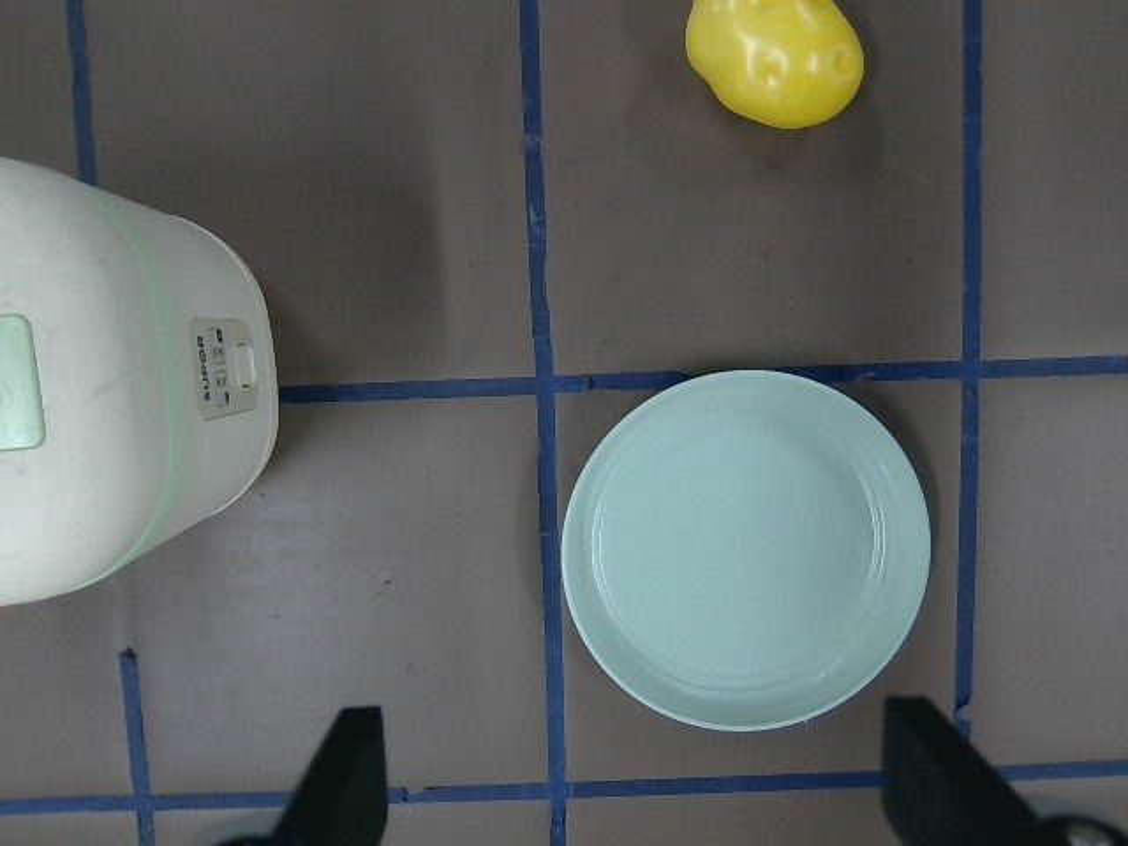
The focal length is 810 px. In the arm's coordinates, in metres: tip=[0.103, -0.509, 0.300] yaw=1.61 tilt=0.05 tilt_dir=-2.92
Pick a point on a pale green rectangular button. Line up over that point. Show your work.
Pale green rectangular button: pixel (22, 404)
Going straight down, the gripper lands at: (596, 503)
Gap right in the picture: about -0.198 m
Gap up in the picture: about 0.063 m
Picture right, in the arm's axes = (cos(yaw), sin(yaw)) = (cos(1.61), sin(1.61)) = (-0.039, 0.999)
Picture up, in the arm's axes = (-sin(yaw), cos(yaw)) = (-0.999, -0.039)
Move = gap right * picture right + gap up * picture up = -0.198 * (-0.039, 0.999) + 0.063 * (-0.999, -0.039) = (-0.055, -0.200) m
New position = tip + move = (0.103, -0.509) + (-0.055, -0.200) = (0.048, -0.709) m
Distance to move = sqrt((-0.055)^2 + (-0.200)^2) = 0.207 m
Lined up already (within 0.02 m)? 0.207 >= 0.02, so no
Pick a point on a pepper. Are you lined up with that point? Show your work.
Pepper: pixel (781, 62)
Going straight down, the gripper lands at: (596, 503)
Gap right in the picture: about 0.094 m
Gap up in the picture: about 0.222 m
Picture right, in the arm's axes = (cos(yaw), sin(yaw)) = (cos(1.61), sin(1.61)) = (-0.039, 0.999)
Picture up, in the arm's axes = (-sin(yaw), cos(yaw)) = (-0.999, -0.039)
Move = gap right * picture right + gap up * picture up = 0.094 * (-0.039, 0.999) + 0.222 * (-0.999, -0.039) = (-0.225, 0.085) m
New position = tip + move = (0.103, -0.509) + (-0.225, 0.085) = (-0.122, -0.424) m
Distance to move = sqrt((-0.225)^2 + 0.085^2) = 0.241 m
Lined up (within 0.02 m)? 0.241 >= 0.02, so no
